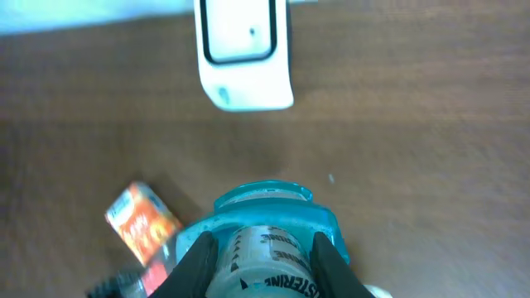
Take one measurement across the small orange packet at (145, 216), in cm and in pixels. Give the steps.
Real size ≈ 5.5 cm
Opposite edges: (123, 239), (161, 201)
Size in pixels = √((161 - 123)² + (239 - 201)²) = 54 px
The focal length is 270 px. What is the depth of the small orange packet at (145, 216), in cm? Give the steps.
Distance from the camera = focal length × real size / size in pixels = 270 × 5.5 / 54 = 27.5 cm
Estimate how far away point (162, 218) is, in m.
0.289
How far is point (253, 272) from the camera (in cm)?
6.6
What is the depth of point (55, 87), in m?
0.404
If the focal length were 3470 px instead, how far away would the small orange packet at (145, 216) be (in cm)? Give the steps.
Distance from the camera = focal length × real size / size in pixels = 3470 × 5.5 / 54 = 353.4 cm
